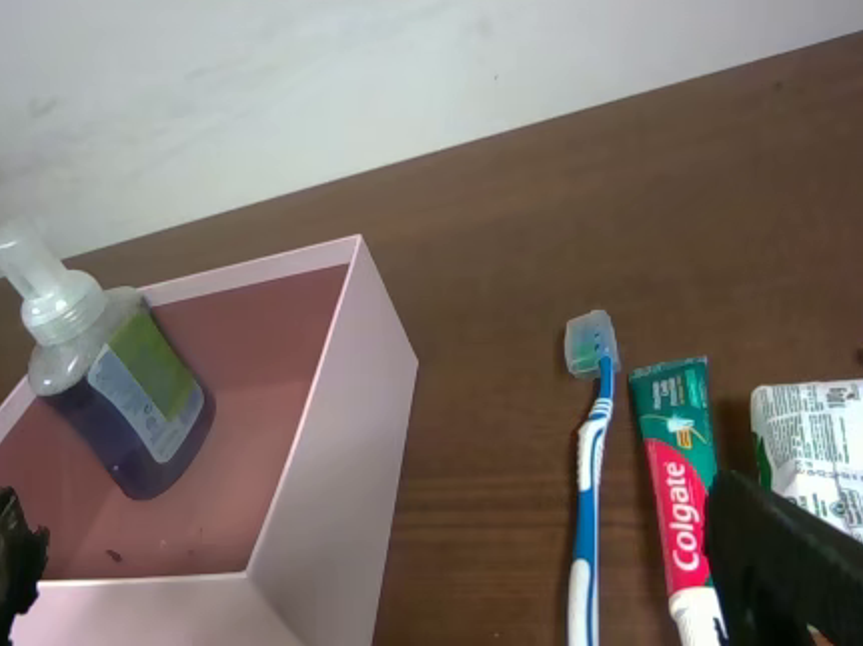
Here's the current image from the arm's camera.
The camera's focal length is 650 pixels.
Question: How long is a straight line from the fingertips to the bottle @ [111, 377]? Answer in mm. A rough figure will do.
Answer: 278 millimeters

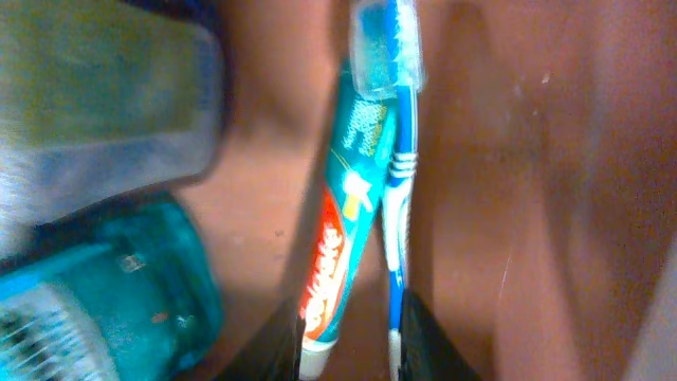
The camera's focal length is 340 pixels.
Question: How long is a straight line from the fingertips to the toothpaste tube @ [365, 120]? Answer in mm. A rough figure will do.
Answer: 74 millimeters

